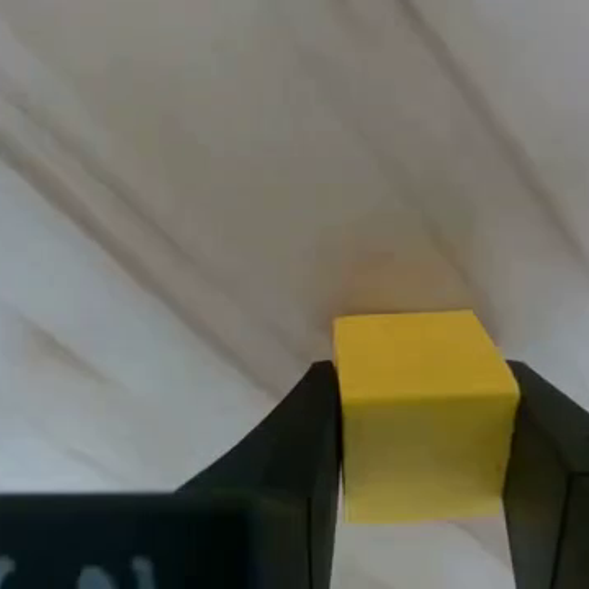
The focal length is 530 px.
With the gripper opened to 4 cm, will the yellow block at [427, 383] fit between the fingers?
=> yep
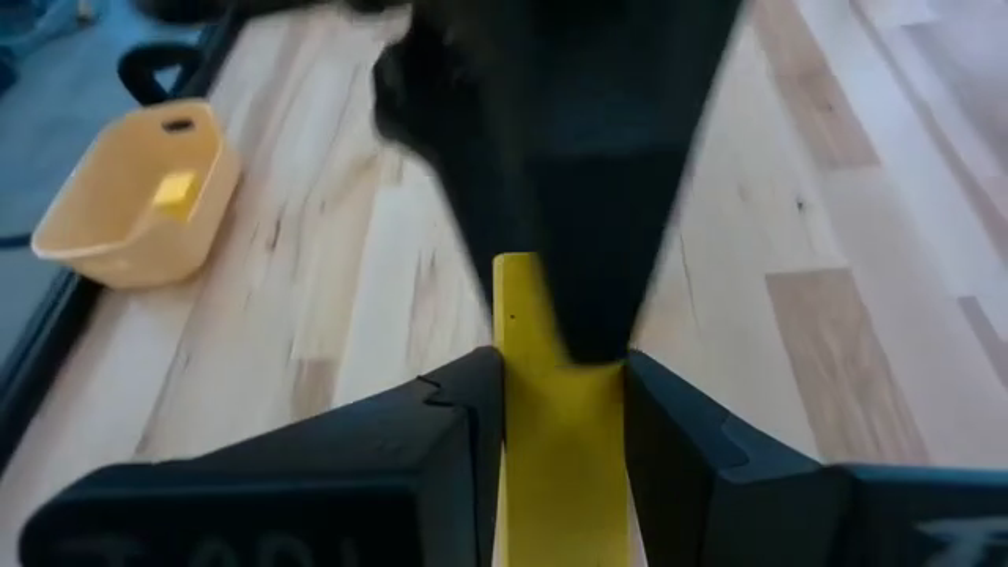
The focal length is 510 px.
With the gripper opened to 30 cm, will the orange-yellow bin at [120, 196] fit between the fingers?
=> yep
